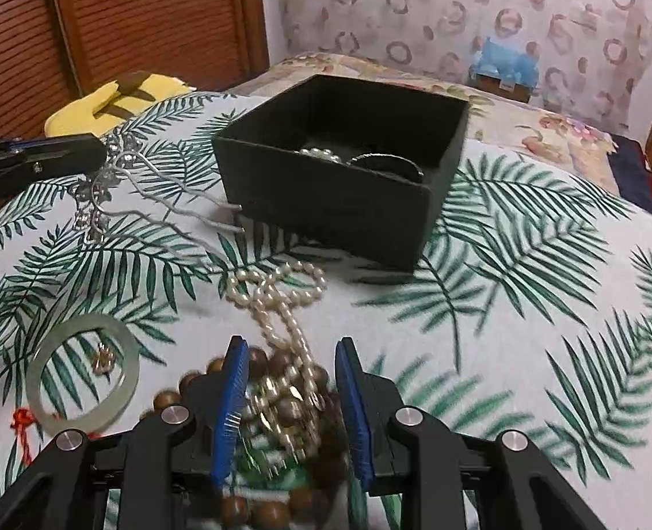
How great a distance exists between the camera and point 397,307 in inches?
6.79

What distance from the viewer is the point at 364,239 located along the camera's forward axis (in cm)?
18.3

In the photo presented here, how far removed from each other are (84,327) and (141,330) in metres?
0.040

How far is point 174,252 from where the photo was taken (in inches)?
7.97

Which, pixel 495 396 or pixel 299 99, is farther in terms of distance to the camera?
pixel 299 99

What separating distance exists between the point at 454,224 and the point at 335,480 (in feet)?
0.538

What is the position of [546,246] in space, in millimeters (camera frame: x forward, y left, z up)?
(199, -144, 12)

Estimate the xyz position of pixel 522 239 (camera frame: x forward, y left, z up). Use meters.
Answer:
(0.203, -0.127, 0.016)

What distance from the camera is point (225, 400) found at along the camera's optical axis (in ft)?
0.271

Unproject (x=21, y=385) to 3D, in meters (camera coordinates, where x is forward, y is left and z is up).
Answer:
(0.133, 0.167, -0.069)

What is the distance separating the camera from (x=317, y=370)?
0.452 ft

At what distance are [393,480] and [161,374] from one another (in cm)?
12.2

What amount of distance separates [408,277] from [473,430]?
0.283ft

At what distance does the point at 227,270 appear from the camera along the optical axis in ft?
0.629

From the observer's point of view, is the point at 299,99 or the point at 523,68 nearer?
the point at 299,99

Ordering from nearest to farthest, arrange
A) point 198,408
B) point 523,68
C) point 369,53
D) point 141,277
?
point 198,408, point 141,277, point 523,68, point 369,53

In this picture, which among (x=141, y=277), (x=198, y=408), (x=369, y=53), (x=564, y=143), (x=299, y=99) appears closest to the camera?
(x=198, y=408)

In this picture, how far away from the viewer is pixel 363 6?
1.645m

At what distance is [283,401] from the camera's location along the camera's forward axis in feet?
0.415

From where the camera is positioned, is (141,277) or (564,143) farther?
(564,143)

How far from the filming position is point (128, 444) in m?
0.059

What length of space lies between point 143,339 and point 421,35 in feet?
6.877

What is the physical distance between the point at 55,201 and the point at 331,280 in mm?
269
